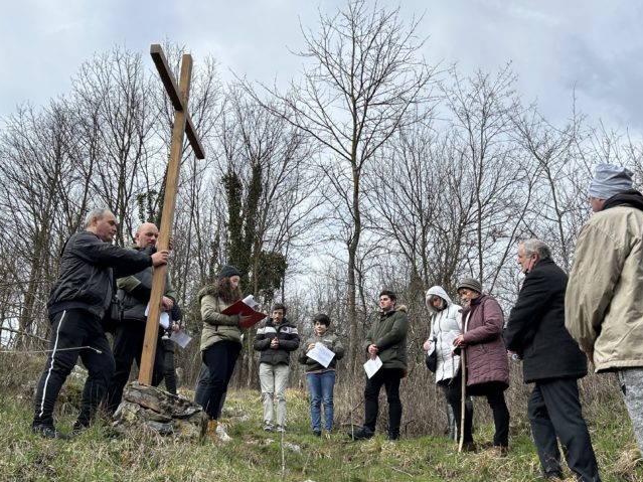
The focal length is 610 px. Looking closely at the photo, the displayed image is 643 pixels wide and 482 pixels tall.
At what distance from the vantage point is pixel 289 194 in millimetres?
24503

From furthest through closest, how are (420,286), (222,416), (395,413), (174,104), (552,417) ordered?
(420,286) > (222,416) > (395,413) > (174,104) > (552,417)

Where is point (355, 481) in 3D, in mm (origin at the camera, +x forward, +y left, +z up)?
(5367, -304, -2128)

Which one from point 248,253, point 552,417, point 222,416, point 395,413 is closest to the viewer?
point 552,417

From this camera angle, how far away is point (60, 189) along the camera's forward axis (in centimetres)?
2097

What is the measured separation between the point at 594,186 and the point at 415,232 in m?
11.5

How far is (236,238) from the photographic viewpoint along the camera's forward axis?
2317 cm

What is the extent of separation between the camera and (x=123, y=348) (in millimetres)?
6046

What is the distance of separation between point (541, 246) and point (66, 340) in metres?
3.99

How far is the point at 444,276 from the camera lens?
13.7 m

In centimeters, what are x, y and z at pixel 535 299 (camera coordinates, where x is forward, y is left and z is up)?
(476, -170, -46)

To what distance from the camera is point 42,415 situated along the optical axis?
4.78 meters

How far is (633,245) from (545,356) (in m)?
1.83

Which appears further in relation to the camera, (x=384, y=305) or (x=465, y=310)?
(x=384, y=305)

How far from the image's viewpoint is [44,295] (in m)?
9.66

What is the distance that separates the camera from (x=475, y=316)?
6.35 metres

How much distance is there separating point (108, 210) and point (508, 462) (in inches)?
172

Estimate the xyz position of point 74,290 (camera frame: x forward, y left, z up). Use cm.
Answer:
(505, 201, -40)

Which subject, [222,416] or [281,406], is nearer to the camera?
[281,406]

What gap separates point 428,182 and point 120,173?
34.9 ft

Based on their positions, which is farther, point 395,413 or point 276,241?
point 276,241

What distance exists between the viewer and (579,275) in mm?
3152

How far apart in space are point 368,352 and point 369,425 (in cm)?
94
